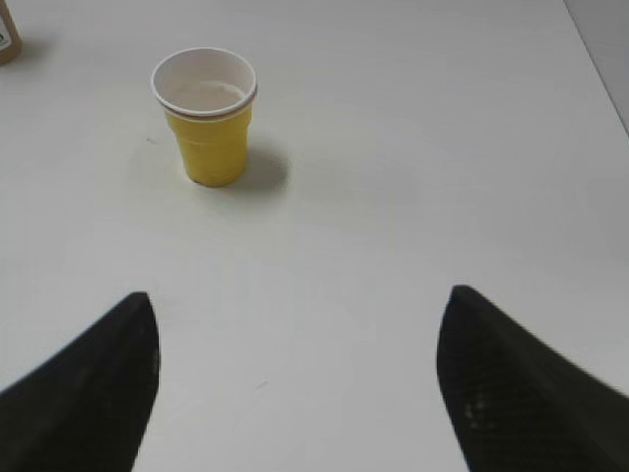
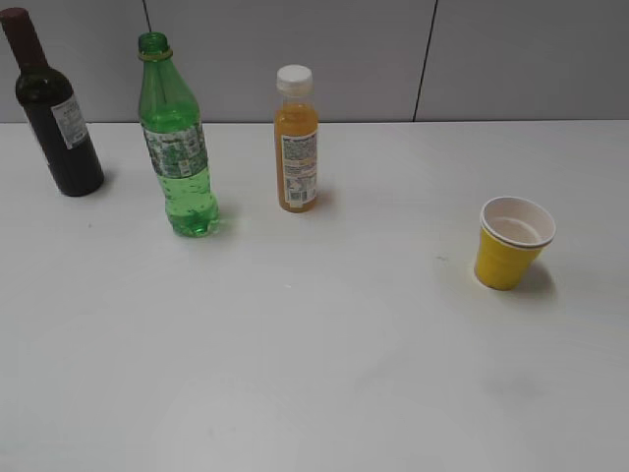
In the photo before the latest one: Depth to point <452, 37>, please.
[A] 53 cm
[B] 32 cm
[A]
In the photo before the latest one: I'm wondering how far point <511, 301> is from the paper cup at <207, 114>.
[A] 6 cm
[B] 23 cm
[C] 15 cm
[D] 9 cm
[B]
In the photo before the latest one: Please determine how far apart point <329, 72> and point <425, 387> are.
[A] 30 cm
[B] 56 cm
[A]
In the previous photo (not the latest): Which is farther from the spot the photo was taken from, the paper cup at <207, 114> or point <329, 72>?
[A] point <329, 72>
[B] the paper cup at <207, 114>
[A]
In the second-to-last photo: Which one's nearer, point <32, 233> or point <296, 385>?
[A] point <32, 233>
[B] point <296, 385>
[B]
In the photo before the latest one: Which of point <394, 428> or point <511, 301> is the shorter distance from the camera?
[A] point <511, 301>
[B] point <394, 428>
[B]
